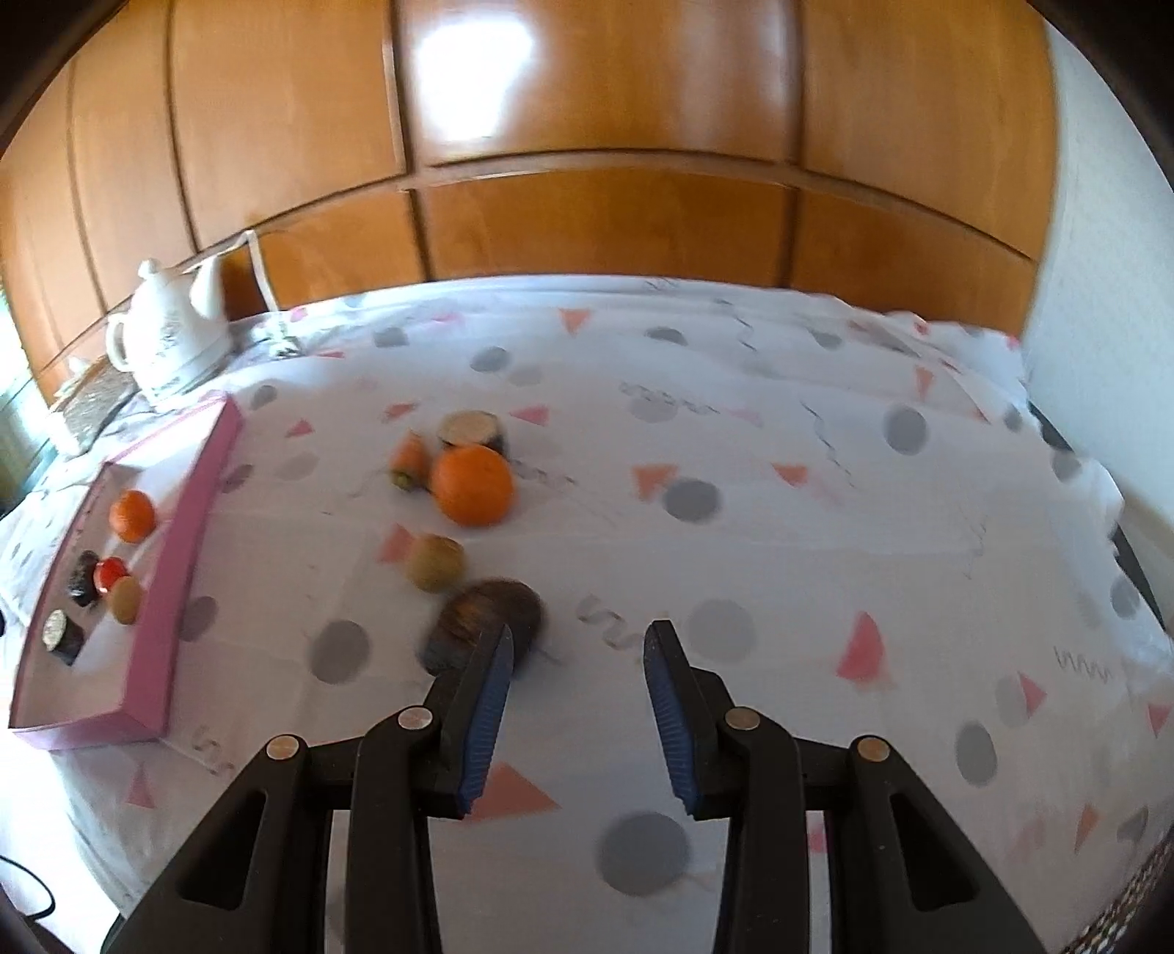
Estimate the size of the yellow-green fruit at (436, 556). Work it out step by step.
Real size ≈ 2.5 cm
Edges: (430, 592), (440, 536)
Size in pixels = √((440 − 430)² + (592 − 536)²) = 57 px
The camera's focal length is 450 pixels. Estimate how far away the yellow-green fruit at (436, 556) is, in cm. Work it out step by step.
Distance from the camera = focal length × real size ÷ size in pixels = 450 × 2.5 ÷ 57 = 19.7 cm
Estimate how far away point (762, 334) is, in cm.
31.5
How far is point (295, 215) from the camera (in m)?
0.379
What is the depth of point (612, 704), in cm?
15.8
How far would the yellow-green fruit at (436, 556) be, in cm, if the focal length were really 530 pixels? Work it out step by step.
Distance from the camera = focal length × real size ÷ size in pixels = 530 × 2.5 ÷ 57 = 23.2 cm
